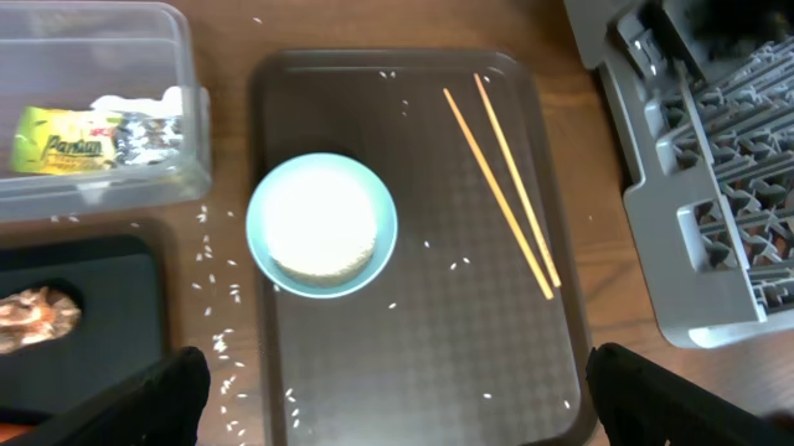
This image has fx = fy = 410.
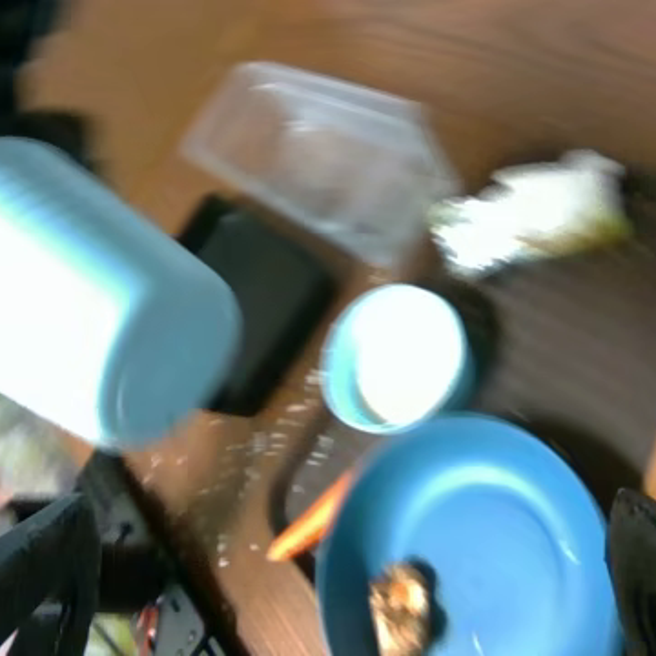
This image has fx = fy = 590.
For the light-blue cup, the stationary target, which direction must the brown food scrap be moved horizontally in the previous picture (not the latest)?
right
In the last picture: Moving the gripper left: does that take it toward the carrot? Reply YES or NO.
YES
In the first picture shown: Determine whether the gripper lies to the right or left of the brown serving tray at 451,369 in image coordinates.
left
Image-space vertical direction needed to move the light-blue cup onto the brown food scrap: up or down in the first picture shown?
down
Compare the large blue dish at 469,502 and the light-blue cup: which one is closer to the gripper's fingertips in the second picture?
the large blue dish
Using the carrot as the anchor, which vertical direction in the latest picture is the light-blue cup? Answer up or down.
up
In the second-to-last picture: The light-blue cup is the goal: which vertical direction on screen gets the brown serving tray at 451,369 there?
up
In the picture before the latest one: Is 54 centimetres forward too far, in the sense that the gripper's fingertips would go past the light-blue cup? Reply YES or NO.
YES
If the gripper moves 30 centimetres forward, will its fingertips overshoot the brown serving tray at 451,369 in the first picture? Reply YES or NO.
YES
